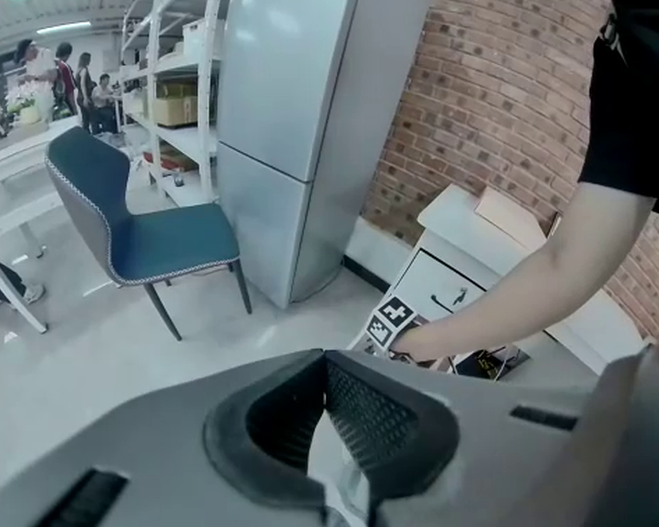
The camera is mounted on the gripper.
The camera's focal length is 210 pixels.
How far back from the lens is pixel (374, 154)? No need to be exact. 84 cm.
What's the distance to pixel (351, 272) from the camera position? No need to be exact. 138 cm.
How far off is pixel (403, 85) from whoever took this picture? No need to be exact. 68 cm.
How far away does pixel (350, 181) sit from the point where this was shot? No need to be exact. 82 cm.
